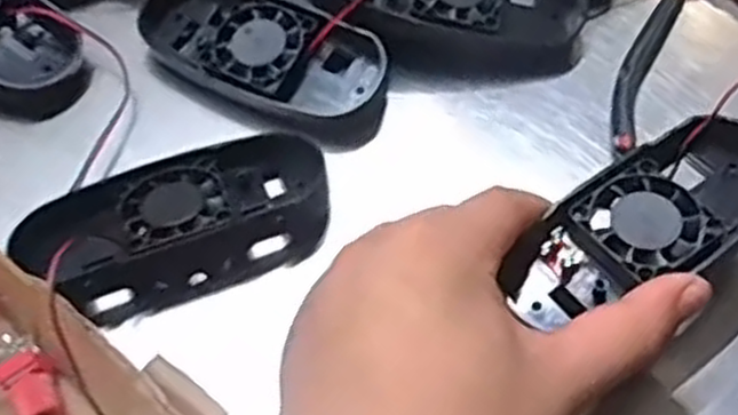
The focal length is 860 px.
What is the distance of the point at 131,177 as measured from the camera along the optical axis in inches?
13.52

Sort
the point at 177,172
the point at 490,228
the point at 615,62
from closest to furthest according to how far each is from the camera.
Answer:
the point at 490,228, the point at 177,172, the point at 615,62

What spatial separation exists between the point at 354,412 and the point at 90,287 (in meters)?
0.122

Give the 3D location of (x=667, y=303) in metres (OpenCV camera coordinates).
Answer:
(0.092, 0.030, 0.261)

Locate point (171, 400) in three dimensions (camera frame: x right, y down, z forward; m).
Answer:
(-0.061, 0.059, 0.273)

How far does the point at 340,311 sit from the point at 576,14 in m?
0.214

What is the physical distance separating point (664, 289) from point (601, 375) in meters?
0.038

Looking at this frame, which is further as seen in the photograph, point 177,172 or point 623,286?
point 177,172

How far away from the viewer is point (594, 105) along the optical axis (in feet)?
1.221

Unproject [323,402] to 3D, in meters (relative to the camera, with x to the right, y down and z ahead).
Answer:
(-0.012, 0.053, 0.237)

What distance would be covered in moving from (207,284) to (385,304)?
11.1cm

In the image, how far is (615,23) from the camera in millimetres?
395

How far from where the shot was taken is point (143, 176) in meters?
0.343

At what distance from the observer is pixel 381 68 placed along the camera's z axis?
1.220ft

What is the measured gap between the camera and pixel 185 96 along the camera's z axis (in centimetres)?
39.3

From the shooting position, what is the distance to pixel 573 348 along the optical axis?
0.810ft

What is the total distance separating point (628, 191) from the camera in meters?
0.300

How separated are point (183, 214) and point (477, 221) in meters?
0.119

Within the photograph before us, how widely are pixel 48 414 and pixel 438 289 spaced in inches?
5.62

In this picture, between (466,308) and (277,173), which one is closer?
(466,308)

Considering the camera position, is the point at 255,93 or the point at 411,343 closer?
the point at 411,343

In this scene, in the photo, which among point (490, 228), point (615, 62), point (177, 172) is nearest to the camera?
point (490, 228)

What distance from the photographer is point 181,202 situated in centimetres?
32.9
